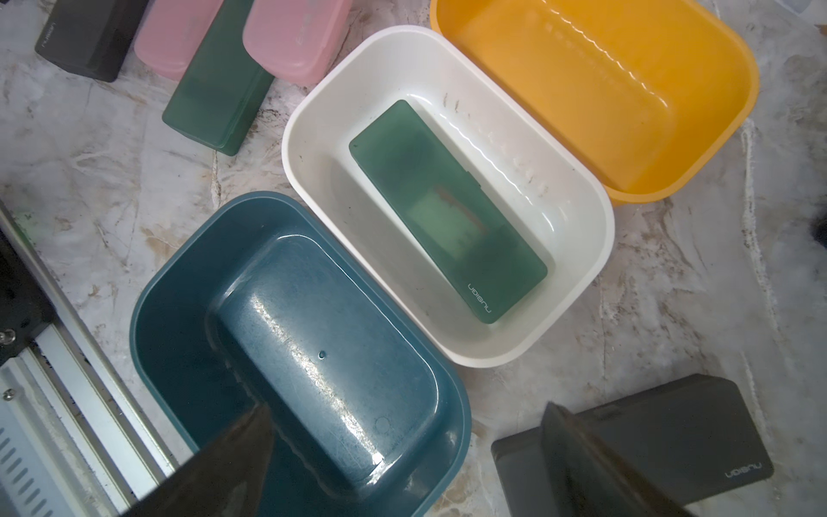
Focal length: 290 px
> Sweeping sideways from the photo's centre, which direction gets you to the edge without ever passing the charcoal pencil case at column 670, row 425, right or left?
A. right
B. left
B
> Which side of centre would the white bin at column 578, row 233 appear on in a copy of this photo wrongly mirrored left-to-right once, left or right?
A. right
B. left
B
